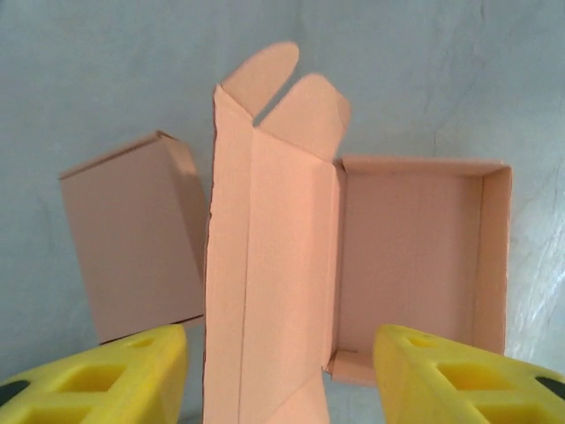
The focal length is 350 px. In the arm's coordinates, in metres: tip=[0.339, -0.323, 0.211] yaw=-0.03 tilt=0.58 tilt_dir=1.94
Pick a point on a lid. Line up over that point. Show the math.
Lid: at (265, 283)
Going straight down, the gripper lands at: (333, 278)
Gap right in the image ≈ -0.024 m
Gap up in the image ≈ 0.006 m
Image right, in the arm's axes = (cos(yaw), sin(yaw)) = (cos(-0.03), sin(-0.03)) = (1.000, -0.030)
Image up, in the arm's axes = (-sin(yaw), cos(yaw)) = (0.030, 1.000)
Move = gap right · image right + gap up · image up = -0.024 · (1.000, -0.030) + 0.006 · (0.030, 1.000) = (-0.024, 0.007) m
Target = tip + move = (0.339, -0.323) + (-0.024, 0.007) = (0.315, -0.316) m
Distance to move = √((-0.024)² + 0.007²) = 0.025 m
Lined up before the move (within 0.02 m)? 0.025 ≥ 0.02, so no
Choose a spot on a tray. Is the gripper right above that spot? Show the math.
Tray: at (405, 255)
Going straight down, the gripper lands at: (333, 278)
Gap right in the image ≈ 0.052 m
Gap up in the image ≈ 0.015 m
Image right, in the arm's axes = (cos(yaw), sin(yaw)) = (cos(-0.03), sin(-0.03)) = (1.000, -0.030)
Image up, in the arm's axes = (-sin(yaw), cos(yaw)) = (0.030, 1.000)
Move = gap right · image right + gap up · image up = 0.052 · (1.000, -0.030) + 0.015 · (0.030, 1.000) = (0.052, 0.013) m
Target = tip + move = (0.339, -0.323) + (0.052, 0.013) = (0.391, -0.310) m
Distance to move = √(0.052² + 0.013²) = 0.054 m
Lined up (within 0.02 m)? 0.054 ≥ 0.02, so no
